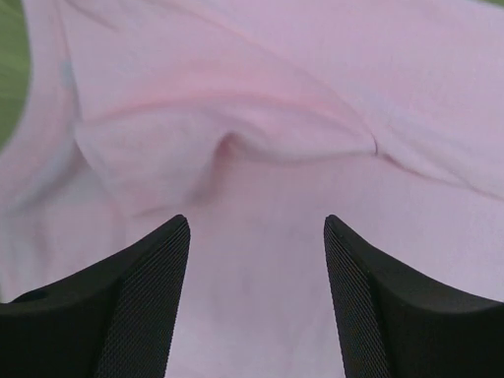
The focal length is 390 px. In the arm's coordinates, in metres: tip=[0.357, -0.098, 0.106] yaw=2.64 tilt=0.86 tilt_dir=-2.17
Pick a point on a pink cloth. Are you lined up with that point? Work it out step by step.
Pink cloth: at (255, 86)
Going straight down, the gripper lands at: (245, 199)
Gap right in the image ≈ 0.006 m
Gap up in the image ≈ 0.070 m
Image right, in the arm's axes = (cos(yaw), sin(yaw)) = (cos(2.64), sin(2.64)) = (-0.877, 0.481)
Image up, in the arm's axes = (-sin(yaw), cos(yaw)) = (-0.481, -0.877)
Move = gap right · image right + gap up · image up = 0.006 · (-0.877, 0.481) + 0.070 · (-0.481, -0.877) = (-0.039, -0.059) m
Goal = tip + move = (0.357, -0.098) + (-0.039, -0.059) = (0.318, -0.157) m
Length of the move = √((-0.039)² + (-0.059)²) = 0.071 m
Lined up (within 0.02 m)? 0.071 ≥ 0.02, so no
